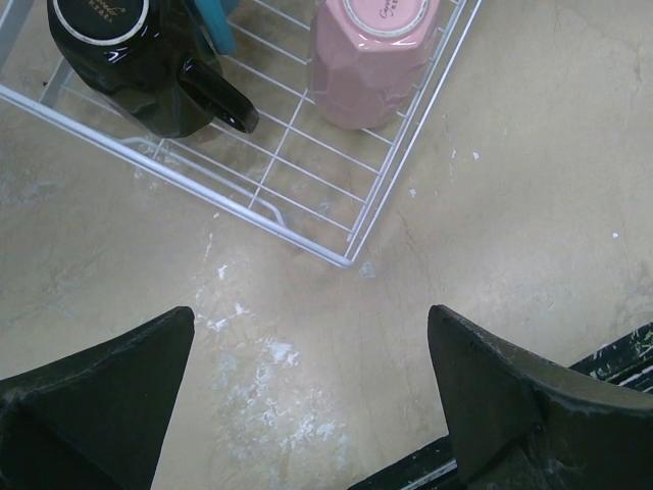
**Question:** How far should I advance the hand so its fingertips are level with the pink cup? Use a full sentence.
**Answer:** The forward distance from the fingertips along the tool axis to the pink cup is 0.14 m.

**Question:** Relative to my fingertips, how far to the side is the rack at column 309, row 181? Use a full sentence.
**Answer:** The off-center distance of the rack from the gripper centerline is 0.01 m to the left.

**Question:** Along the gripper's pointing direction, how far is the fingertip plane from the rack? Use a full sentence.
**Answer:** The axial distance from the jaws to the rack is 0.21 m.

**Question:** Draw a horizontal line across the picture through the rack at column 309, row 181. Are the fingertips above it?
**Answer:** No.

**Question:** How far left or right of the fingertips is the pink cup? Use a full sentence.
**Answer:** To be in line with the pink cup, the fingertips should slide 0.03 m to the right.

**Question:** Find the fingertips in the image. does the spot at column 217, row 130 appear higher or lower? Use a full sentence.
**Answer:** In the image, the spot at column 217, row 130 appears higher than the fingertips.

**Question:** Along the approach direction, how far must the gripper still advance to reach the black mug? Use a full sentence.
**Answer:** The fingertips would draw even with the black mug after a forward move of 0.14 m.

